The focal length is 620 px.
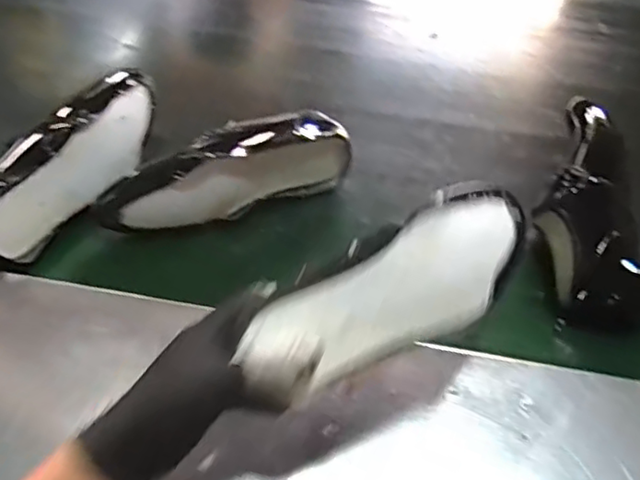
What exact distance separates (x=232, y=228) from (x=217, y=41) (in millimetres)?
1098

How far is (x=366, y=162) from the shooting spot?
722 mm

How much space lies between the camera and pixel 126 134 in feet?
2.300

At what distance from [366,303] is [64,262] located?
1.214 ft

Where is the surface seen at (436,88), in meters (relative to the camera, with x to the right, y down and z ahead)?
(0.153, -0.199, 0.803)

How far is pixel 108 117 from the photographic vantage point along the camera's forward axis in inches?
26.55

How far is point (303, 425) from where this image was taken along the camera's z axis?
50.1 centimetres

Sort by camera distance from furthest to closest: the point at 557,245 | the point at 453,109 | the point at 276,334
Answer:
the point at 453,109 → the point at 557,245 → the point at 276,334

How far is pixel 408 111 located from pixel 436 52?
14.4 cm

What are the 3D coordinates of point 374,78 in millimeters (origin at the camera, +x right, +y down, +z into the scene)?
(73, -216, 822)

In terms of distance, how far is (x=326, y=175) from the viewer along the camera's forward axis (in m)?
0.688

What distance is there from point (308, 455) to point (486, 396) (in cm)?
15.8

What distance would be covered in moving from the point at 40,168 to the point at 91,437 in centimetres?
34.2

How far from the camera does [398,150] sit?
737 mm

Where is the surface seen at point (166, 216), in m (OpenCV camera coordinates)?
(-0.153, -0.025, 0.633)

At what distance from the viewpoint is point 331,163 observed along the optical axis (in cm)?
68.0

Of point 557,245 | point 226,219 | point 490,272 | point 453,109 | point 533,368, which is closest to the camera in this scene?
point 490,272

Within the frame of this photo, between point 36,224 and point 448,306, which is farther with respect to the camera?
point 36,224

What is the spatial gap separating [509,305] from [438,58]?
0.403 metres

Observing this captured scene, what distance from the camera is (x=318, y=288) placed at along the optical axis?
433mm

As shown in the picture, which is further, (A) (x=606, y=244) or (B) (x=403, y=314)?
(A) (x=606, y=244)

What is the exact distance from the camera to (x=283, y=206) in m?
0.686

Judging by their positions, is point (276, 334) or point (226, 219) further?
point (226, 219)
